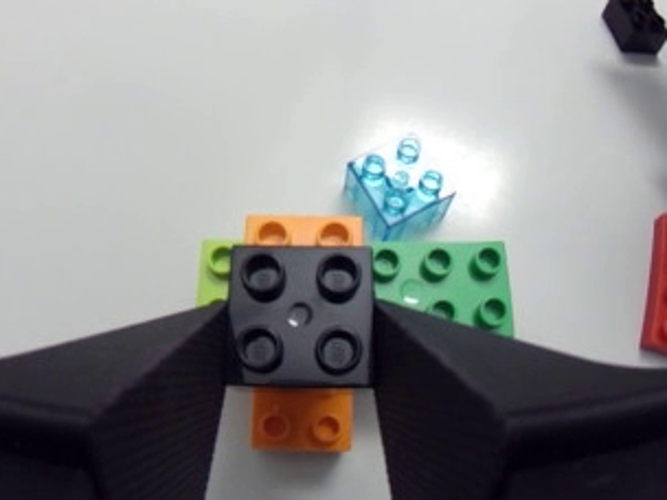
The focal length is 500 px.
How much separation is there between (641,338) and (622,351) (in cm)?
1.1

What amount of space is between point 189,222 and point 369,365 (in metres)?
0.121

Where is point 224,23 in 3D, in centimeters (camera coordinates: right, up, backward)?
(-5.7, 11.9, -24.0)

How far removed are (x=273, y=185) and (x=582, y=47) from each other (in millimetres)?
191

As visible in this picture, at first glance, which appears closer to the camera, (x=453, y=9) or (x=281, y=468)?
(x=281, y=468)

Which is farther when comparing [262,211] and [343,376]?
[262,211]

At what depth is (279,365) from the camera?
104mm

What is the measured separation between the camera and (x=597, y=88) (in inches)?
9.07

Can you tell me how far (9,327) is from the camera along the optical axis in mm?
180

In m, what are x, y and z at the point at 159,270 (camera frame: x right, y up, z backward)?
(-0.069, -0.010, -0.192)

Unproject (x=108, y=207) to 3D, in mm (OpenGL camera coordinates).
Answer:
(-97, 17, -201)

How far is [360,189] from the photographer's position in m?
0.189

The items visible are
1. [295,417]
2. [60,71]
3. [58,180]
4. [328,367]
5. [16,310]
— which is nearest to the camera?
[328,367]

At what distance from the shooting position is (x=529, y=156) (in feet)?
0.703

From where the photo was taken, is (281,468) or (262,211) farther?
(262,211)

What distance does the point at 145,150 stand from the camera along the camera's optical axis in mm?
211

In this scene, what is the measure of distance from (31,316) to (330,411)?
131mm

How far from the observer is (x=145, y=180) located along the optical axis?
206 mm

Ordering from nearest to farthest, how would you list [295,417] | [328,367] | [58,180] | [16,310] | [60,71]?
1. [328,367]
2. [295,417]
3. [16,310]
4. [58,180]
5. [60,71]

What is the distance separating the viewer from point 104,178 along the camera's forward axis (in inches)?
8.08

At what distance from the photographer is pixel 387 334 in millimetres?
95

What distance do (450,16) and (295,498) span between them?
0.795 ft

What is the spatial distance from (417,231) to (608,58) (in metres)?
0.163
